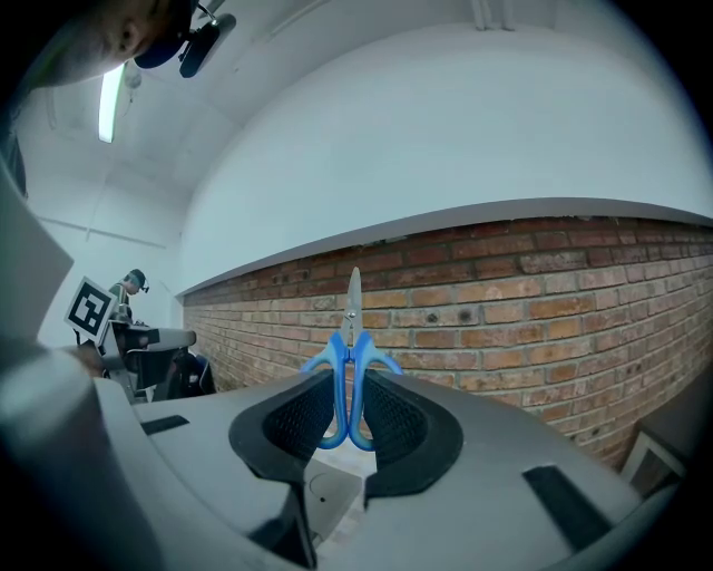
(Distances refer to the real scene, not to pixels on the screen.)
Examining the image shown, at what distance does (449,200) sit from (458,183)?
0.154 feet

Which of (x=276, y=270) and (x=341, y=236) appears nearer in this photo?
(x=341, y=236)

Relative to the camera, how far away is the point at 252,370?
763mm

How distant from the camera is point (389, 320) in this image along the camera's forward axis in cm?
47.7

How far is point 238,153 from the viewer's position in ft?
3.284

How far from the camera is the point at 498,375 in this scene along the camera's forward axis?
12.62 inches

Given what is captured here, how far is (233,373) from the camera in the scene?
2.841ft

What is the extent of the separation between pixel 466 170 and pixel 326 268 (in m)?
0.503

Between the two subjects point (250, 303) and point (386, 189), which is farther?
point (250, 303)

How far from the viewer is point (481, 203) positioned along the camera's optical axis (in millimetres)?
273

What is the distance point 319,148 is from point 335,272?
1.495 feet

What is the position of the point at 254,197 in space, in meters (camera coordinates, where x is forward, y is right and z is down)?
(0.670, -0.457, -0.411)

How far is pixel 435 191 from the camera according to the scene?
0.315 metres

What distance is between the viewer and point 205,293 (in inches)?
48.21

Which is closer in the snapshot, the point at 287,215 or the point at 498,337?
the point at 498,337

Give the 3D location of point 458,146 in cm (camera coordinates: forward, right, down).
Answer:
(29.1, 24.8, -32.8)

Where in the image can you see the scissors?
[353,360]

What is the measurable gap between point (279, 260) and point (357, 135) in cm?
51.3
